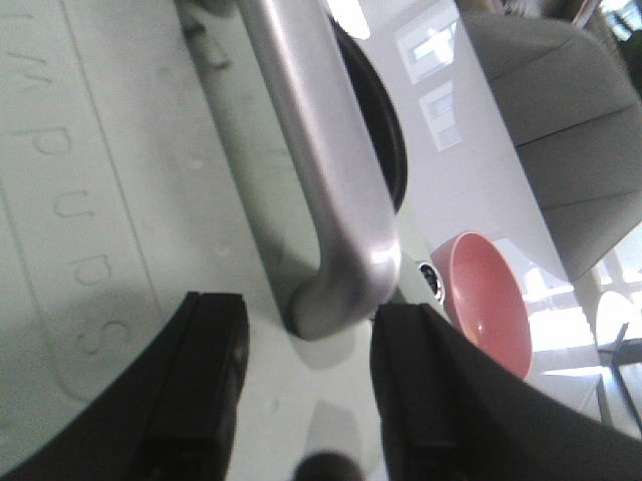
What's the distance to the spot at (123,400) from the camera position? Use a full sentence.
The spot at (123,400) sits 8 cm from the camera.
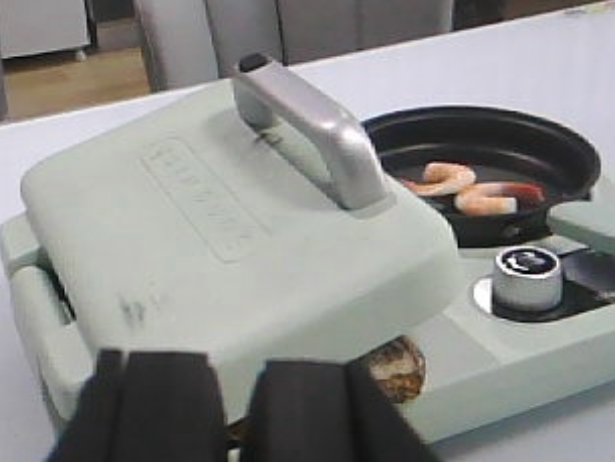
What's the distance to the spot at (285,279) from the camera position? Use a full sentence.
The spot at (285,279) sits 43 cm from the camera.
